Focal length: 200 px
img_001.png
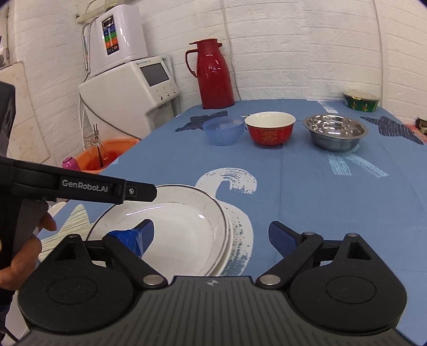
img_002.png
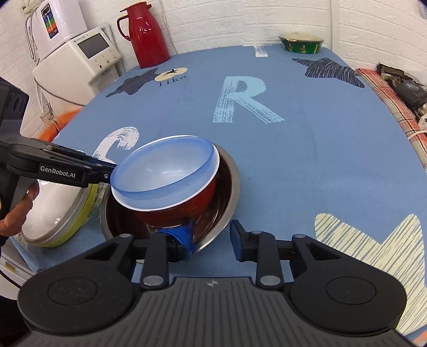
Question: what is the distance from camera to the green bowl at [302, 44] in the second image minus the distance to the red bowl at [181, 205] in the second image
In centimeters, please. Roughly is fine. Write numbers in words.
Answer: thirty-seven centimetres

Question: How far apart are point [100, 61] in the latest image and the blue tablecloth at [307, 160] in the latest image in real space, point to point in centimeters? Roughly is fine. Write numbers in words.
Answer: eighty-eight centimetres

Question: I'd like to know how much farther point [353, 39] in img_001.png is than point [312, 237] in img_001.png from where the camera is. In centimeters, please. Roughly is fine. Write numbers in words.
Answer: forty-three centimetres

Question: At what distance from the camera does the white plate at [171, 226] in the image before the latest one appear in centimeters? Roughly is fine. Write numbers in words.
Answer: twenty-one centimetres

